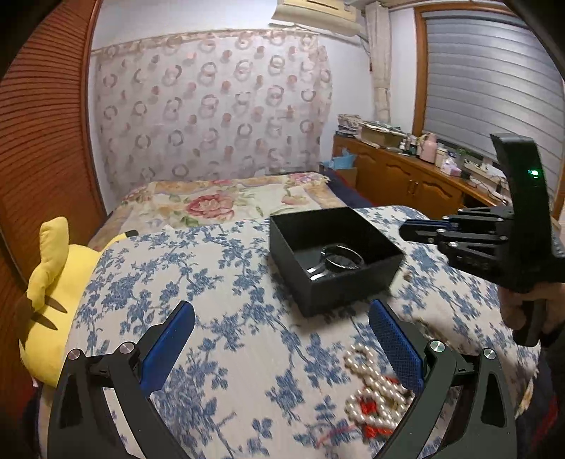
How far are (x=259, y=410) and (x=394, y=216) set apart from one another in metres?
0.442

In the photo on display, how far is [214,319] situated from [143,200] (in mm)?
1113

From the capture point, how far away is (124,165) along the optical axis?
1.571 metres

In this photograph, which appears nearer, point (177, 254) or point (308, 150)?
point (177, 254)

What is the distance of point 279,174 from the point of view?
2185 mm

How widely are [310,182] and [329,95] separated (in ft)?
4.129

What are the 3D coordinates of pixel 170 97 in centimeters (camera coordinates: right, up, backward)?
(-98.5, 125.3, -142.2)

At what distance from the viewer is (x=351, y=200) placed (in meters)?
1.187

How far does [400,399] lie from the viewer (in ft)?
0.432

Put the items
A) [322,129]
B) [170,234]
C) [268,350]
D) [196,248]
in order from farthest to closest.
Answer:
[322,129], [170,234], [196,248], [268,350]

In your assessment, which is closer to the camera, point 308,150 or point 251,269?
point 251,269

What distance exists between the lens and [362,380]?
15.8 cm

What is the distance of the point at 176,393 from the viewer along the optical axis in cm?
13.7

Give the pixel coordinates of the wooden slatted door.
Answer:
[42,141]

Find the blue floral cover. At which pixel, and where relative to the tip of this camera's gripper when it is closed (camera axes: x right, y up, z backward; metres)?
[212, 282], offset (-0.086, -0.018, -0.126)

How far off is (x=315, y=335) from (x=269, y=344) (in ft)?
0.156

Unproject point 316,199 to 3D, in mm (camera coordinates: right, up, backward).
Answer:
(190, 227, -1179)

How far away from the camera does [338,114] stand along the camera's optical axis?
2015mm

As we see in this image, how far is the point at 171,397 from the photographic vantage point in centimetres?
13.3

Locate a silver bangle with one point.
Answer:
(344, 256)
